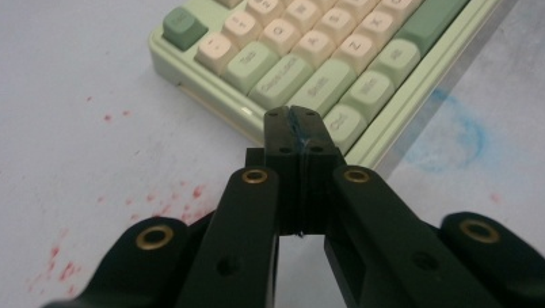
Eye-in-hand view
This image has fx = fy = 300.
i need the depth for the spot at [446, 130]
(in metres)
0.151

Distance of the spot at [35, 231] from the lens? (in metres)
0.159

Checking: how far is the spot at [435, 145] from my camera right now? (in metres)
0.149

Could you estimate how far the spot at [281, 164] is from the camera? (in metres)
0.086

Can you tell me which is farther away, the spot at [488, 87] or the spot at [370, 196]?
spot at [488, 87]

